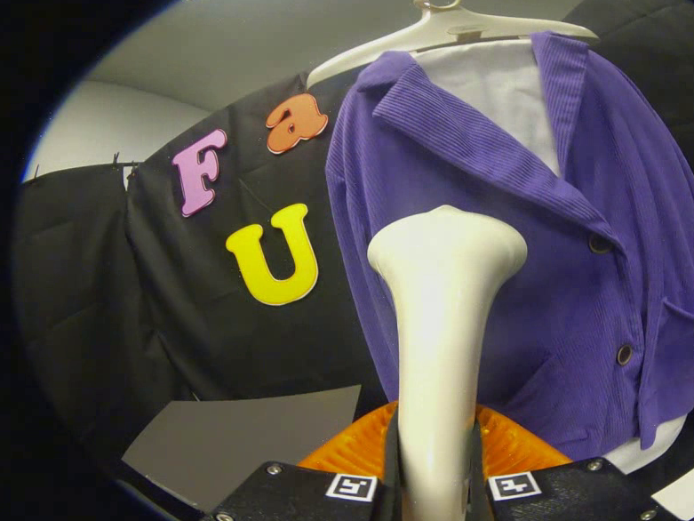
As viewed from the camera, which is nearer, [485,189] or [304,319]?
[485,189]

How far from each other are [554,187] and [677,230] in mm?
145

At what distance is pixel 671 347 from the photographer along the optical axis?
129 millimetres

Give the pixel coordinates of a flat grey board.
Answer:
(245,444)

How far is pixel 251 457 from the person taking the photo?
29.2 centimetres

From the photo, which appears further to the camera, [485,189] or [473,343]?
[485,189]

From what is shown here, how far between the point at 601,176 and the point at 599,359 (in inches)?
7.44

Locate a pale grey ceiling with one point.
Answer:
(352, 9)

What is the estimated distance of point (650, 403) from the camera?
0.438ft

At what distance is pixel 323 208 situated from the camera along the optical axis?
88.7cm

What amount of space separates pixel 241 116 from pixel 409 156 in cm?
103.2

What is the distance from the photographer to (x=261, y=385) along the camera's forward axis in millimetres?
919

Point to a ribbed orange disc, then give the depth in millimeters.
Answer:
(512, 444), 75 millimeters

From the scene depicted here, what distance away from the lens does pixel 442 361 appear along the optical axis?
10.8cm

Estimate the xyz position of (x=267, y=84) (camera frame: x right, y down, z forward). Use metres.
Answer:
(-0.394, -0.803, 0.952)

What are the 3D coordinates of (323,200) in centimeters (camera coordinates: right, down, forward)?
(-8.1, -21.0, 88.8)

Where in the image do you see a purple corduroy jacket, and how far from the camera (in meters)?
[565, 284], 0.189 meters

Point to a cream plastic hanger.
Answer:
(450, 27)

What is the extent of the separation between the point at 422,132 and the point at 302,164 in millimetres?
769

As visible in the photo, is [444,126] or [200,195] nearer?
[444,126]

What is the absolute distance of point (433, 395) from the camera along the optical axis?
0.338 ft

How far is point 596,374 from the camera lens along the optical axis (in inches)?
6.61

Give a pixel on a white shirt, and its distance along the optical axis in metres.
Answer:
(498, 89), 0.202 metres
